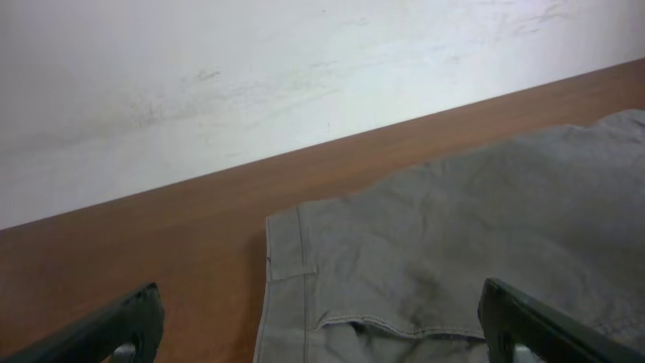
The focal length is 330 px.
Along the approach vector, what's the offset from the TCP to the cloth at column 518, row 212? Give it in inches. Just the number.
8

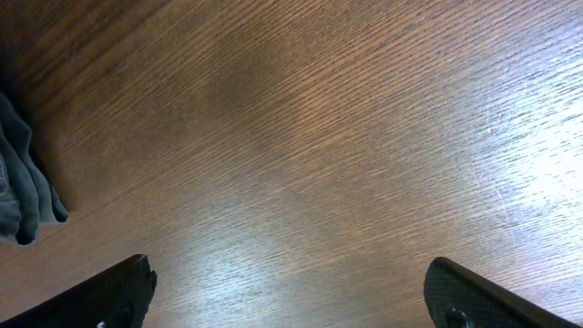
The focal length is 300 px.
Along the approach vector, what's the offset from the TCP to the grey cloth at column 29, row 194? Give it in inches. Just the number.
5

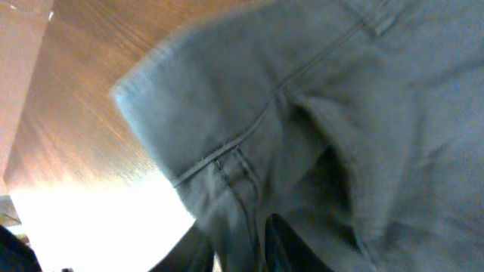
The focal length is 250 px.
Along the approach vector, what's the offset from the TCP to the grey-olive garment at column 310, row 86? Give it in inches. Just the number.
4

